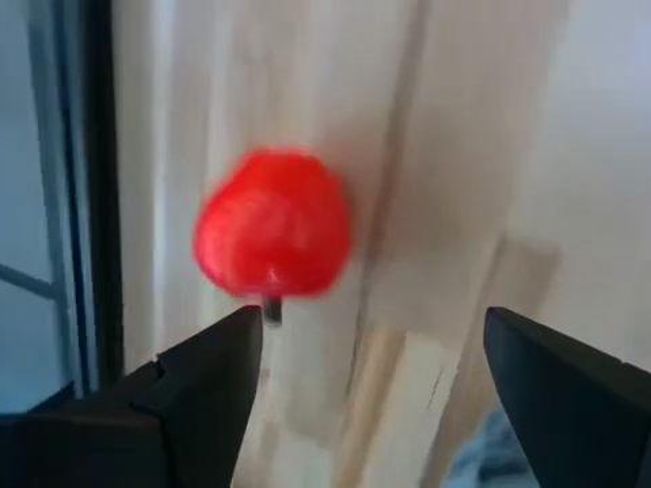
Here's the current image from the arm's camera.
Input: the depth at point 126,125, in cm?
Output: 22
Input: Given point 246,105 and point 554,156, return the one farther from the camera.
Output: point 246,105
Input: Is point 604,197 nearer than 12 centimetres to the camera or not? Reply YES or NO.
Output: NO
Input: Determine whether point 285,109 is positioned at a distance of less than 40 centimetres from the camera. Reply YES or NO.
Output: YES
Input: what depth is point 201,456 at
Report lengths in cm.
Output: 7
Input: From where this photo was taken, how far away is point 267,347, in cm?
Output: 22
